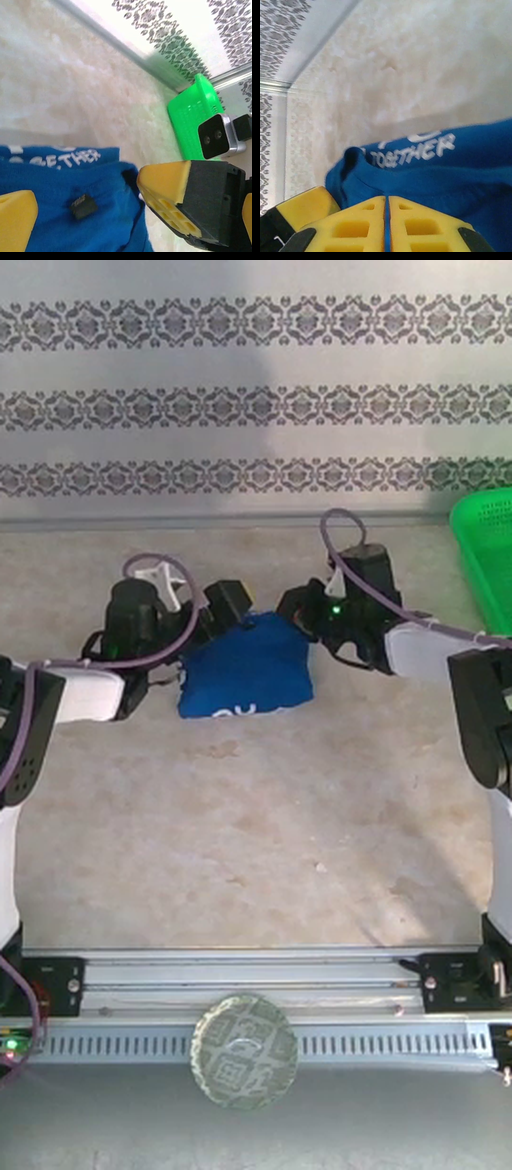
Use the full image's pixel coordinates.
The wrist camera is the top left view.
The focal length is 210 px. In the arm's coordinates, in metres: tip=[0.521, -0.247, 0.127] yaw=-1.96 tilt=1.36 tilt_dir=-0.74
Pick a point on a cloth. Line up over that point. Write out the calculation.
Cloth: at (52, 181)
Spot straight below the gripper: (6, 233)
Error right in the picture ≈ -0.003 m
Error up in the picture ≈ 0.027 m
Picture right, in the arm's axes = (cos(yaw), sin(yaw)) = (cos(-1.96), sin(-1.96)) = (-0.379, -0.925)
Picture up, in the arm's axes = (-sin(yaw), cos(yaw)) = (0.925, -0.379)
Move = error right × picture right + error up × picture up = -0.003 × (-0.379, -0.925) + 0.027 × (0.925, -0.379) = (0.026, -0.007) m
New position = tip + move = (0.521, -0.247) + (0.026, -0.007) = (0.547, -0.254) m
Length of the move = √(0.026² + (-0.007)²) = 0.027 m
Lined up already (within 0.02 m)? 0.027 ≥ 0.02, so no
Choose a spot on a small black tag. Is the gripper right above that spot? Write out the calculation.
Small black tag: at (83, 205)
Spot straight below the gripper: (6, 233)
Error right in the picture ≈ 0.017 m
Error up in the picture ≈ 0.014 m
Picture right, in the arm's axes = (cos(yaw), sin(yaw)) = (cos(-1.96), sin(-1.96)) = (-0.379, -0.925)
Picture up, in the arm's axes = (-sin(yaw), cos(yaw)) = (0.925, -0.379)
Move = error right × picture right + error up × picture up = 0.017 × (-0.379, -0.925) + 0.014 × (0.925, -0.379) = (0.007, -0.021) m
New position = tip + move = (0.521, -0.247) + (0.007, -0.021) = (0.528, -0.268) m
Length of the move = √(0.007² + (-0.021)²) = 0.022 m
Lined up (within 0.02 m)? 0.022 ≥ 0.02, so no
